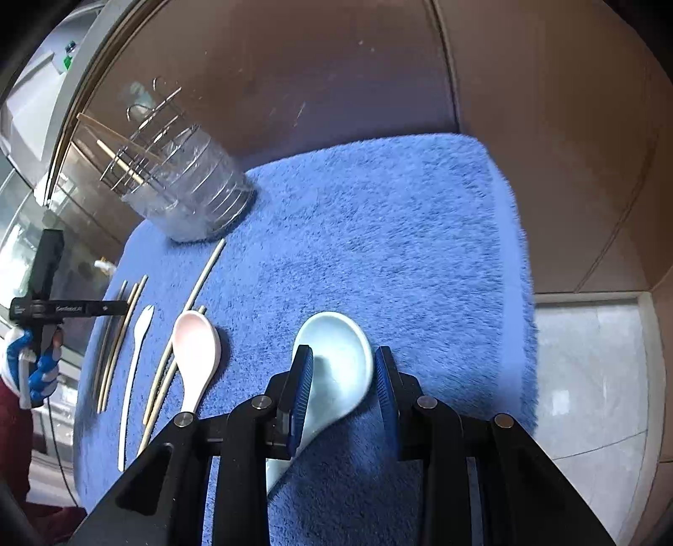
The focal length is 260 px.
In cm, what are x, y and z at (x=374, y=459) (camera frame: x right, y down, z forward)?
(1.5, 8.3, 10.3)

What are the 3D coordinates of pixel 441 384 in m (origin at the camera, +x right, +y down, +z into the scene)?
(0.047, 0.047, 0.111)

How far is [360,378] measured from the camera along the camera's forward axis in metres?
0.118

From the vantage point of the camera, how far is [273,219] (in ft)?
0.709

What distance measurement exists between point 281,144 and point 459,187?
0.205m

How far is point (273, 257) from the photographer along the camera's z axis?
0.192 meters

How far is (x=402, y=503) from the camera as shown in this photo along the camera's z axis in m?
0.087

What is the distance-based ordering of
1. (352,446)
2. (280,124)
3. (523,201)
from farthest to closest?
1. (523,201)
2. (280,124)
3. (352,446)

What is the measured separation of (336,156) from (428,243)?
0.461 ft

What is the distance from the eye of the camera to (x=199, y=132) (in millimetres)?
168

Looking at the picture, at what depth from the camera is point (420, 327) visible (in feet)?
0.424

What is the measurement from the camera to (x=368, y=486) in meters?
0.097

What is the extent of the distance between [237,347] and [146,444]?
139mm

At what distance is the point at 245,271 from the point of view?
0.648 ft

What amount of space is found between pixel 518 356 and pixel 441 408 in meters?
0.061

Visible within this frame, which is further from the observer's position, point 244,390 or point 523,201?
point 523,201

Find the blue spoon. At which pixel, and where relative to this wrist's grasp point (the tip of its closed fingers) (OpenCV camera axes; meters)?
(336, 356), offset (-0.004, -0.001, 0.001)

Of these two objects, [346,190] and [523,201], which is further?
[523,201]
